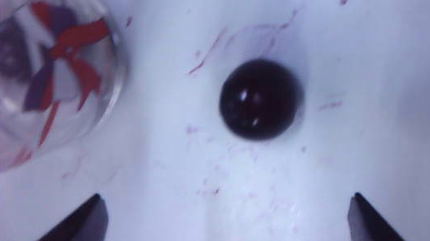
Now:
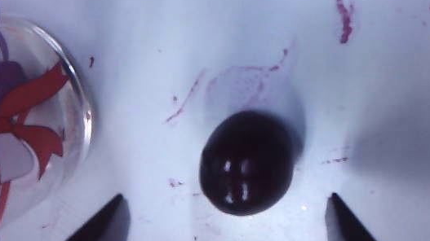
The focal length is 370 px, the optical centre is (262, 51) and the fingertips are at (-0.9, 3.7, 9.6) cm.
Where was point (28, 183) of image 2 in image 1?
[70, 111]
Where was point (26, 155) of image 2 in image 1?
[74, 83]
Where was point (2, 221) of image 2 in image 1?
[43, 143]
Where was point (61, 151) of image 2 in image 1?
[98, 90]
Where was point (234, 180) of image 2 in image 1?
[248, 109]
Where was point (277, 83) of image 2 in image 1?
[287, 38]
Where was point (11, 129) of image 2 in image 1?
[65, 57]
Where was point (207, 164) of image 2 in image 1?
[227, 94]
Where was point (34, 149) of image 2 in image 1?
[80, 80]
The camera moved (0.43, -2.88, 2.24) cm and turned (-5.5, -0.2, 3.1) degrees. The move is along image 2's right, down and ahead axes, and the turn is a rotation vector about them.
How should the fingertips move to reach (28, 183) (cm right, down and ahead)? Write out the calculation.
Match in image 1: (70, 111)
Lens distortion: small
Corrected for the turn = (70, 111) rotated by (5.5, 0.2, -3.1) degrees = (76, 85)
Shift in y = 85 - 183 = -98 px
Pixels from centre = 85 - 51 = 34 px
Depth = (focal length * move down - pixels from centre * move ahead) / shift = (370 * (-2.88) - 34 * 2.24) / (-98) = (-1065.6 - 76.16) / (-98) = -1141.76 / (-98) = 11.7 cm
Right of the camera = (x - centre x) * depth / focal length = (28 - 262) * 11.7 / 370 = -7.4 cm
Down from the camera = (y - centre y) * depth / focal length = (183 - 51) * 11.7 / 370 = 4.2 cm
Offset = (right, down, depth) - fingertips = (-7.4, 4.2, 11.7) - (-0.9, 3.7, 9.6) = (-6.5, 0.5, 2.1) cm
If I closed now, would that point be between the fingertips? no
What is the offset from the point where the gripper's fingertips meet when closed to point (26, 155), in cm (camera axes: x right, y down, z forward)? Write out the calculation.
Match in image 1: (74, 83)
Lens distortion: small
Corrected for the turn = (74, 83) rotated by (5.5, 0.2, -3.1) degrees = (78, 57)
Shift in y = 57 - 155 = -98 px
Pixels from centre = 57 - 51 = 6 px
Depth = (focal length * move down - pixels from centre * move ahead) / shift = (370 * (-2.88) - 6 * 2.24) / (-98) = (-1065.6 - 13.44) / (-98) = -1079.04 / (-98) = 11.0 cm
Right of the camera = (x - centre x) * depth / focal length = (26 - 262) * 11.0 / 370 = -7.0 cm
Down from the camera = (y - centre y) * depth / focal length = (155 - 51) * 11.0 / 370 = 3.1 cm
Offset = (right, down, depth) - fingertips = (-7.0, 3.1, 11.0) - (-0.9, 3.7, 9.6) = (-6.1, -0.6, 1.4) cm
If I closed now, would that point be between the fingertips? no
